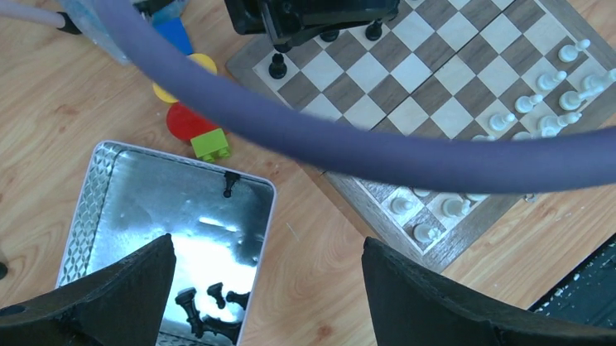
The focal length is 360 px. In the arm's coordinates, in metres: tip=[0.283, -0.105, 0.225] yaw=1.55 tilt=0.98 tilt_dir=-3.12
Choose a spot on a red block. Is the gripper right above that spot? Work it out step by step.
Red block: at (188, 124)
Going straight down, the gripper lands at: (280, 237)
Gap right in the image ~ -0.087 m
Gap up in the image ~ 0.105 m
Image right, in the arm's axes = (cos(yaw), sin(yaw)) = (cos(1.55), sin(1.55)) = (0.021, 1.000)
Image up, in the arm's axes = (-sin(yaw), cos(yaw)) = (-1.000, 0.021)
Move = gap right * image right + gap up * image up = -0.087 * (0.021, 1.000) + 0.105 * (-1.000, 0.021) = (-0.107, -0.085) m
Target = tip + move = (0.283, -0.105) + (-0.107, -0.085) = (0.176, -0.190) m
Distance to move = sqrt((-0.107)**2 + (-0.085)**2) = 0.137 m
Lined up (within 0.02 m)? 0.137 >= 0.02, so no
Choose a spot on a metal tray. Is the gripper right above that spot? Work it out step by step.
Metal tray: at (151, 194)
Going straight down, the gripper lands at: (280, 237)
Gap right in the image ~ -0.131 m
Gap up in the image ~ 0.041 m
Image right, in the arm's axes = (cos(yaw), sin(yaw)) = (cos(1.55), sin(1.55)) = (0.021, 1.000)
Image up, in the arm's axes = (-sin(yaw), cos(yaw)) = (-1.000, 0.021)
Move = gap right * image right + gap up * image up = -0.131 * (0.021, 1.000) + 0.041 * (-1.000, 0.021) = (-0.044, -0.130) m
Target = tip + move = (0.283, -0.105) + (-0.044, -0.130) = (0.239, -0.235) m
Distance to move = sqrt((-0.044)**2 + (-0.130)**2) = 0.137 m
Lined up (within 0.02 m)? 0.137 >= 0.02, so no
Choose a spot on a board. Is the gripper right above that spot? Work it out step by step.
Board: at (421, 83)
Going straight down, the gripper lands at: (280, 237)
Gap right in the image ~ 0.136 m
Gap up in the image ~ 0.149 m
Image right, in the arm's axes = (cos(yaw), sin(yaw)) = (cos(1.55), sin(1.55)) = (0.021, 1.000)
Image up, in the arm's axes = (-sin(yaw), cos(yaw)) = (-1.000, 0.021)
Move = gap right * image right + gap up * image up = 0.136 * (0.021, 1.000) + 0.149 * (-1.000, 0.021) = (-0.146, 0.139) m
Target = tip + move = (0.283, -0.105) + (-0.146, 0.139) = (0.137, 0.034) m
Distance to move = sqrt((-0.146)**2 + 0.139**2) = 0.202 m
Lined up (within 0.02 m)? 0.202 >= 0.02, so no
